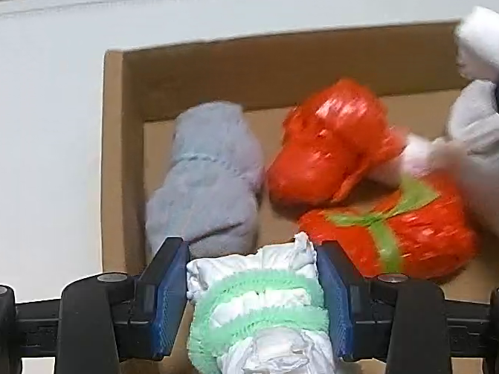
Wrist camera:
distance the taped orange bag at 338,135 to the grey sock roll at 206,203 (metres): 0.06
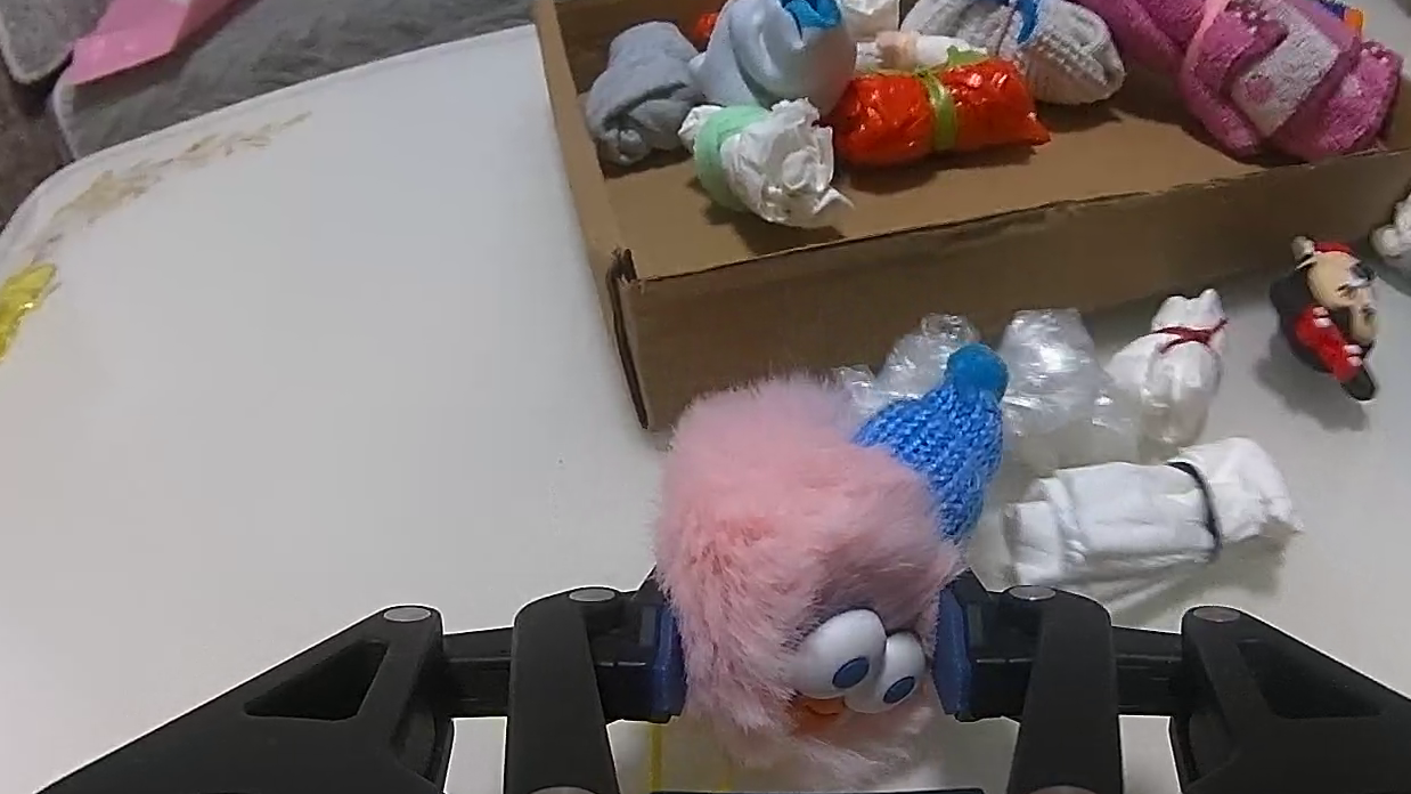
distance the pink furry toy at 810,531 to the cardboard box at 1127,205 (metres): 0.13
